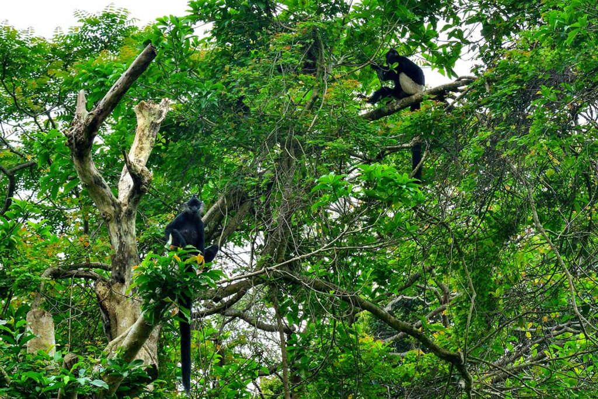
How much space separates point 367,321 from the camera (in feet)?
71.2

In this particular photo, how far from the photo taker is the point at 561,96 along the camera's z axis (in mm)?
13812

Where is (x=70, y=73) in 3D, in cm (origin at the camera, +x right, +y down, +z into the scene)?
(-385, -213, 2069)

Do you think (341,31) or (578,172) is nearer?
(578,172)

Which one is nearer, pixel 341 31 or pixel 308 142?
pixel 308 142

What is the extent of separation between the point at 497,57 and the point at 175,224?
5460 millimetres

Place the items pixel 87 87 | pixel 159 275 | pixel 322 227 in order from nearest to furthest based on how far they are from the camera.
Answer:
pixel 159 275, pixel 322 227, pixel 87 87

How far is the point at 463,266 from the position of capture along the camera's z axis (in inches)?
586

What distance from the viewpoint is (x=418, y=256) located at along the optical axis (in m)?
15.7

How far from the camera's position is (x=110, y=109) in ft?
34.4

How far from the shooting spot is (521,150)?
13547 millimetres

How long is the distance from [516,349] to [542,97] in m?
4.39

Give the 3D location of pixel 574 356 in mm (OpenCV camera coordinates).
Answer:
(2575, 1469, 11477)

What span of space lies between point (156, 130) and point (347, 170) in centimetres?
326

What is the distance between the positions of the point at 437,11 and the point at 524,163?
3.94m

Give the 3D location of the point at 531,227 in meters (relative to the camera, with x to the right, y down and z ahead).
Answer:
(2.92, 0.35, 15.49)

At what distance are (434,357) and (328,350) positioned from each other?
11.0 feet

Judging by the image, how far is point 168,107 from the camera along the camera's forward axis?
12.2 metres

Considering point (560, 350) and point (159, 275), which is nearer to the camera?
point (159, 275)

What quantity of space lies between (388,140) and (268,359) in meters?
3.82

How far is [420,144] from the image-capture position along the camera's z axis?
16.7 m

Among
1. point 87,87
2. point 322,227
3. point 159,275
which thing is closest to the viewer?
point 159,275

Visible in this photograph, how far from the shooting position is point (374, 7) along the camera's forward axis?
51.8ft
